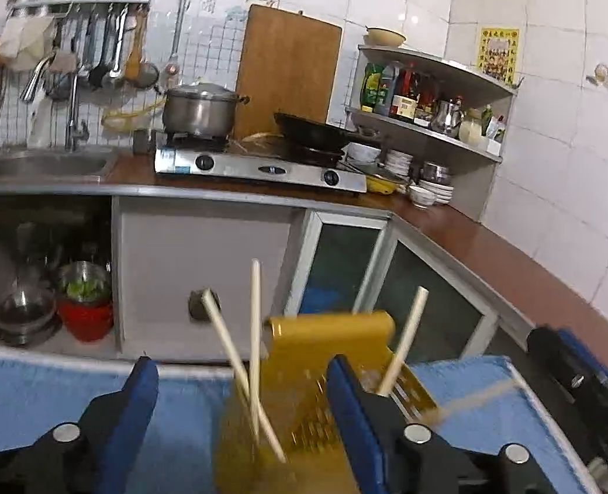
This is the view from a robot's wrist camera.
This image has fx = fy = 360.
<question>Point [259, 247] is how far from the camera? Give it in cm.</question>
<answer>~119.4 cm</answer>
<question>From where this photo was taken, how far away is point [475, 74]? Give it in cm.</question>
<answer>~126.7 cm</answer>
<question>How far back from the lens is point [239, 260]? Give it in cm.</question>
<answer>~119.1 cm</answer>
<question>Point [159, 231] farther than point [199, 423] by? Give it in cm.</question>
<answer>~72.2 cm</answer>
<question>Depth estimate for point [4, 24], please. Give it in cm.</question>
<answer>~86.6 cm</answer>
